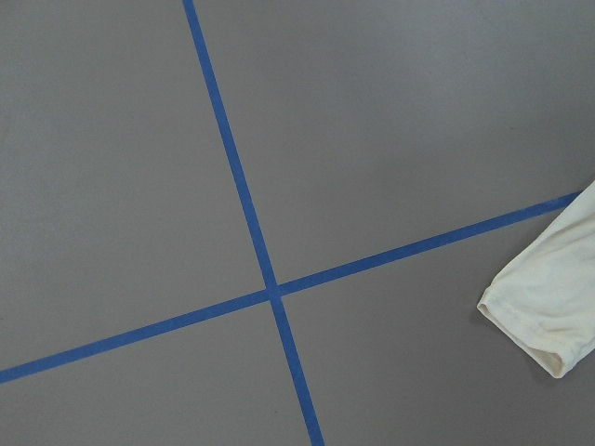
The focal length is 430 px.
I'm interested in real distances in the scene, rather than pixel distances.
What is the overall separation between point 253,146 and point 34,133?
204 millimetres

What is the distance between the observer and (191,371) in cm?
36.0

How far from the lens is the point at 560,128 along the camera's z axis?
40.7 centimetres

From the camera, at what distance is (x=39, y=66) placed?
1.364 feet

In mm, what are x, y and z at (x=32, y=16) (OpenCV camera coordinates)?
(-264, -208, 427)

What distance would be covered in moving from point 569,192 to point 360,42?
0.242 m

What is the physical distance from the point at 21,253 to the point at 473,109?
17.01 inches

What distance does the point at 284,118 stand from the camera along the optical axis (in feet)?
1.335

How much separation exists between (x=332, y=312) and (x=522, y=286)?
164 mm

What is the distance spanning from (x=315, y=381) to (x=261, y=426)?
0.184ft

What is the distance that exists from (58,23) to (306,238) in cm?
32.6

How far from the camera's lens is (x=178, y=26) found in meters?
0.426

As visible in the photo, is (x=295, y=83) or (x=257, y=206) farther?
(x=295, y=83)

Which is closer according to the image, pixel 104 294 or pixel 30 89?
pixel 104 294

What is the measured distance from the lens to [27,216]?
38.5 centimetres

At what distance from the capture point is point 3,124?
403 mm

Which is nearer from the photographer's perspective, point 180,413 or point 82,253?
point 180,413

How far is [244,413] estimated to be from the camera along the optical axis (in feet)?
1.160

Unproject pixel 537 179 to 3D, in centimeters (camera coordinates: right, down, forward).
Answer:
(22.0, -4.2, 39.7)

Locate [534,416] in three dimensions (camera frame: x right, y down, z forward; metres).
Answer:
(0.195, 0.158, 0.356)

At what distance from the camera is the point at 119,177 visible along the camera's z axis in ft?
1.291
